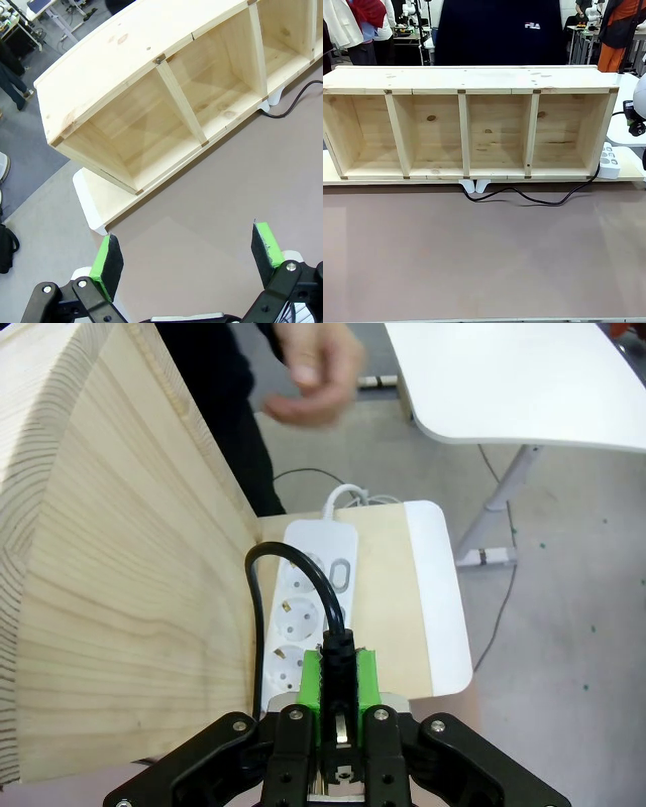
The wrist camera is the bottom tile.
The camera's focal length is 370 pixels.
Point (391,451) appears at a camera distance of 61 inches.
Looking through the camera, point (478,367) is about 21 inches away.
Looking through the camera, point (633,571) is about 50 inches away.
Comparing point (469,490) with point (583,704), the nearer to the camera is point (583,704).
